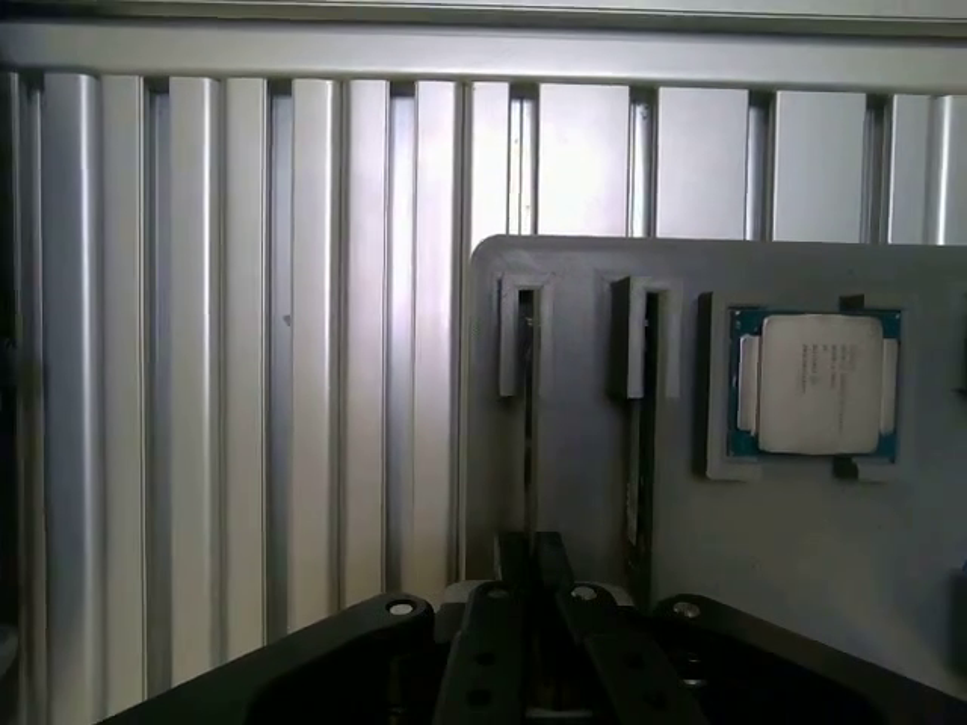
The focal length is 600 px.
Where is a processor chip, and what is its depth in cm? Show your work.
Location: (816, 385)
Edge pixels: (733, 381), (895, 385)
Size in the image = sqrt((895 - 733)^2 + (385 - 381)^2) = 162 px
True size ≈ 5.0 cm
Distance = focal length * true size / size in the image = 600 * 5.0 / 162 = 18.5 cm
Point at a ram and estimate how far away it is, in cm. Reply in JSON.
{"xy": [529, 393], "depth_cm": 18.4}
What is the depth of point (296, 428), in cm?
19.8
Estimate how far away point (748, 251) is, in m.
0.19
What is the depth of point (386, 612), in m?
0.10
